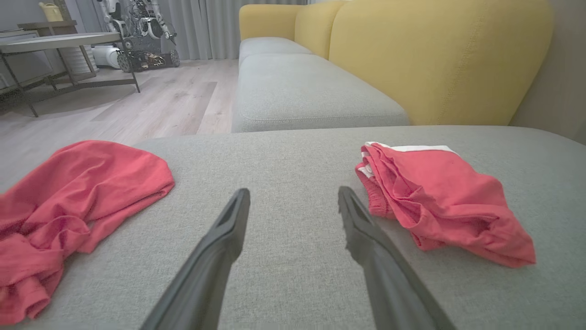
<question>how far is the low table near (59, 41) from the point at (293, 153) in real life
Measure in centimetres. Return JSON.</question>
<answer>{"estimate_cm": 198.2}</answer>
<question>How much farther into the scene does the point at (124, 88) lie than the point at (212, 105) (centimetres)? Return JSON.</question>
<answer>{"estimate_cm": 32.6}</answer>
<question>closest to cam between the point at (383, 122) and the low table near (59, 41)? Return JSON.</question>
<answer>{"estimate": "point at (383, 122)"}</answer>
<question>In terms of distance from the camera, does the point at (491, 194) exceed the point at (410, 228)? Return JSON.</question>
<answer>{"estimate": true}</answer>
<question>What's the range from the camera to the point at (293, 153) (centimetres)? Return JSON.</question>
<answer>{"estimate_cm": 38.7}</answer>
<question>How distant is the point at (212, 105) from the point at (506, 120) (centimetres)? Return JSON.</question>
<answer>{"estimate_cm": 167.5}</answer>
